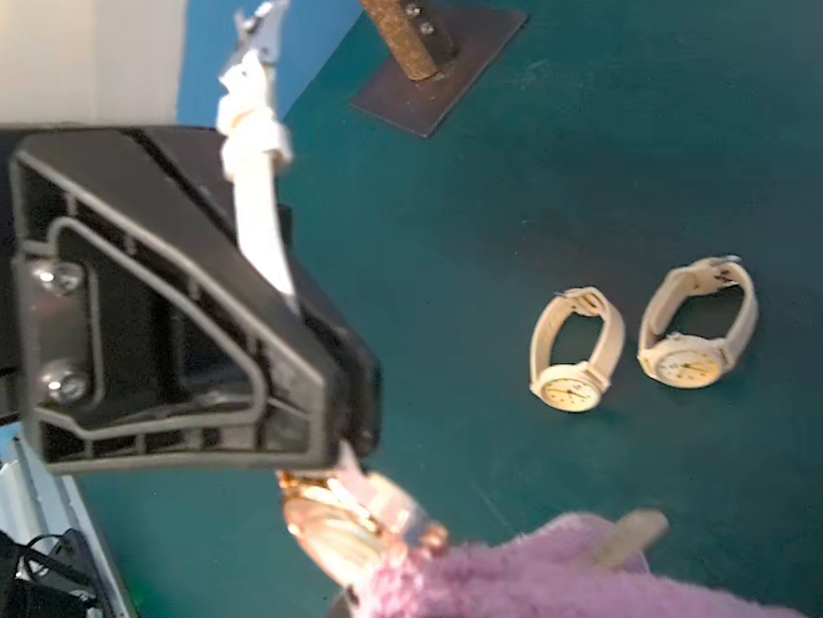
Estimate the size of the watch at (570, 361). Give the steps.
Actual size ≈ 7.2 cm
Edges: (555, 408), (595, 288)
Size in the image = √((595 − 555)² + (408 − 288)²) = 126 px
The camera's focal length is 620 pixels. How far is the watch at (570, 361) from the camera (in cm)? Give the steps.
Depth = focal length × actual size / size in the image = 620 × 7.2 / 126 = 35.4 cm
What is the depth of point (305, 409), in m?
0.09
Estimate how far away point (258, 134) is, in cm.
10.3
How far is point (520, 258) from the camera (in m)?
0.43
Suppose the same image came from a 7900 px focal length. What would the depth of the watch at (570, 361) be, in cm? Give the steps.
Depth = focal length × actual size / size in the image = 7900 × 7.2 / 126 = 451.4 cm
